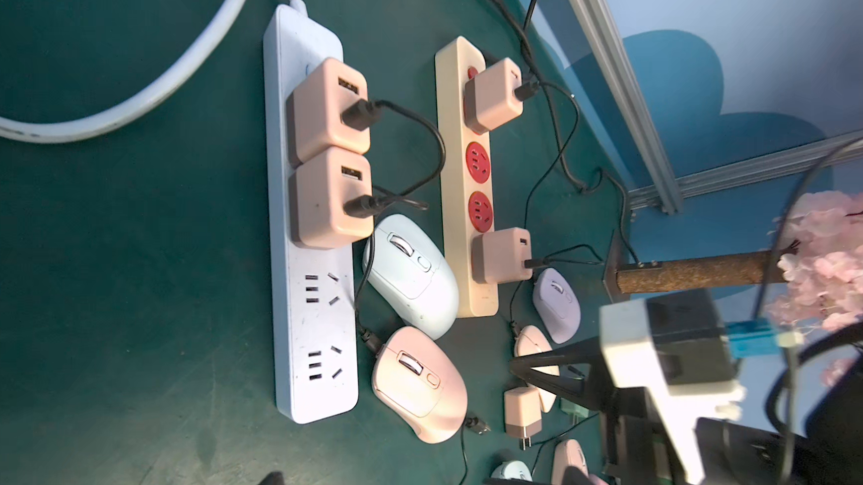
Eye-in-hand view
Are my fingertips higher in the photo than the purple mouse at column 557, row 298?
No
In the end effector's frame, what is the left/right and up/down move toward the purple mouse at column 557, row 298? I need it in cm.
Right 16.9cm, down 11.5cm
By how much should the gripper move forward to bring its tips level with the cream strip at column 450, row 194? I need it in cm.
24.8cm
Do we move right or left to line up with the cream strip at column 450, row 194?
Right
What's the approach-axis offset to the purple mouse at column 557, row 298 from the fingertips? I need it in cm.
30.6cm
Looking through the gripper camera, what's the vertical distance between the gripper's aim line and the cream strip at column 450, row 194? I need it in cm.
Up 2.0cm
